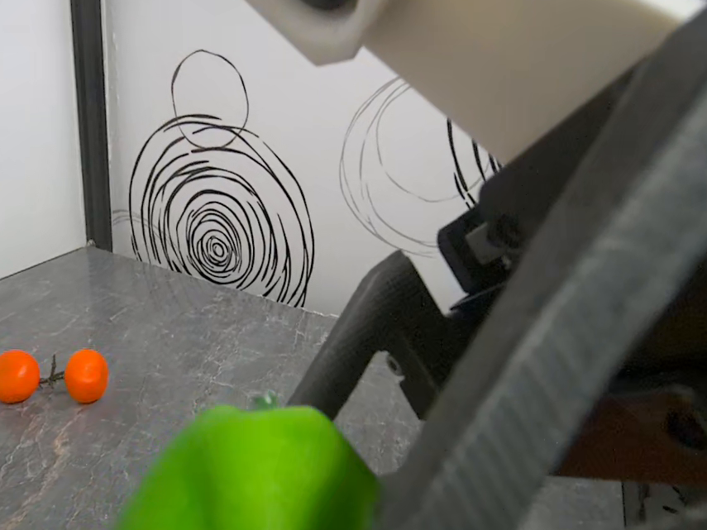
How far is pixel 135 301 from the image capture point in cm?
64.6

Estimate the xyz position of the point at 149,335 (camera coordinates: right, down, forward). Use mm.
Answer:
(-227, 73, 580)

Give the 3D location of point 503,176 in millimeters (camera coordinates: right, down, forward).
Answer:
(29, -16, 121)

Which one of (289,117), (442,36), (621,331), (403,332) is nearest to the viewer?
(621,331)

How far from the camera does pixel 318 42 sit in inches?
5.26

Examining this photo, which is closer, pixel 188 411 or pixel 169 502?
pixel 169 502

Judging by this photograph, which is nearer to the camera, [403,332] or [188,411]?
[403,332]

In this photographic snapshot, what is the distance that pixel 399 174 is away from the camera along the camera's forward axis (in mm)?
674

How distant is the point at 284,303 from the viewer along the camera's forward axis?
0.773 metres

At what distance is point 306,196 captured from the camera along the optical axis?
721mm

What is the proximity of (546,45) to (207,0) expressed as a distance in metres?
0.688

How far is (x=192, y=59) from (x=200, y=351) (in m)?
0.378

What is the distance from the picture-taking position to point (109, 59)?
0.772 metres

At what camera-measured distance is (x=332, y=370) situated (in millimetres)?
136

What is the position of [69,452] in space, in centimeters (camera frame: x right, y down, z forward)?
(-22.5, 13.9, 39.9)

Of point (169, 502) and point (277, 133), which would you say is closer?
point (169, 502)

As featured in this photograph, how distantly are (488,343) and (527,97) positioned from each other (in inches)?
2.56

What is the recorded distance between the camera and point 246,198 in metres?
0.752

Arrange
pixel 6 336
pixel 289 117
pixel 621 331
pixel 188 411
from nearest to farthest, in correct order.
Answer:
pixel 621 331
pixel 188 411
pixel 6 336
pixel 289 117

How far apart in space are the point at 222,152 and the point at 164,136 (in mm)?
97

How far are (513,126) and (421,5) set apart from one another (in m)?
0.028

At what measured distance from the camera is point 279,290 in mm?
772

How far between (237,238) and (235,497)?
2.371 ft
